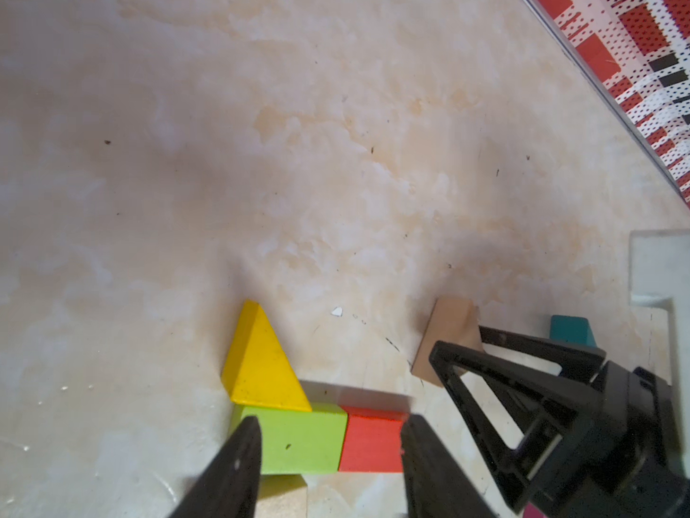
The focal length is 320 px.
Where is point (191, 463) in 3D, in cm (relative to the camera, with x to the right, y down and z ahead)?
(-7.5, 9.3, 15.3)

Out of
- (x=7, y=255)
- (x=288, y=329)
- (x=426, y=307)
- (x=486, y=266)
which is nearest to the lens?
(x=7, y=255)

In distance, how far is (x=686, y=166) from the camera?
50.8 centimetres

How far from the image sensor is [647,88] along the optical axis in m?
0.423

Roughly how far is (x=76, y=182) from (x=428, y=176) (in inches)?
8.22

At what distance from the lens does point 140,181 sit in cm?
14.5

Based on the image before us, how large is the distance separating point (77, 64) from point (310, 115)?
0.112 meters

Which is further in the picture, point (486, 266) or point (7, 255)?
point (486, 266)

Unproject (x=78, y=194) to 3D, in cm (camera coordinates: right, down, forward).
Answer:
(-11.7, -2.6, 13.4)

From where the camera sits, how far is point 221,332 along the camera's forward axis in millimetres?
162

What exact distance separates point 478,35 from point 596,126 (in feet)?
0.648

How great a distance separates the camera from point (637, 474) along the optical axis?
130 millimetres

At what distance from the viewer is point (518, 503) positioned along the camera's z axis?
15.4 centimetres

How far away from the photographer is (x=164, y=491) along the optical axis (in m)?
0.147

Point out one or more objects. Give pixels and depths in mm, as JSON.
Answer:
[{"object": "yellow wedge", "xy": [264, 362], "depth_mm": 144}, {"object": "red block", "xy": [371, 443], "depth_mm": 188}, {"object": "lime block", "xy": [298, 439], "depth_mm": 166}]

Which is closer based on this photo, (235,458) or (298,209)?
(235,458)

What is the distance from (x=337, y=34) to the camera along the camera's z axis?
7.96 inches

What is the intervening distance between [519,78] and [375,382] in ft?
0.931
